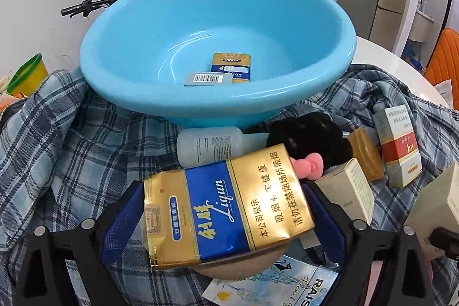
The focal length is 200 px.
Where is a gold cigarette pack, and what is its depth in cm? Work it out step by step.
Location: (231, 64)
Endpoints: (211, 67), (250, 68)
Apparent size = sqrt((250 - 211)**2 + (68 - 67)**2) = 39 px
Actual size ~ 5.2 cm
Distance = focal length * actual size / apparent size = 200 * 5.2 / 39 = 26.7 cm
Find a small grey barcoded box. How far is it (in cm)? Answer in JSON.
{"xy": [208, 78], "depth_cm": 18.6}
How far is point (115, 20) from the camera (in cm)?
19.9
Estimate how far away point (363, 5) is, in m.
1.104
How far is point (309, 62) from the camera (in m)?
0.217
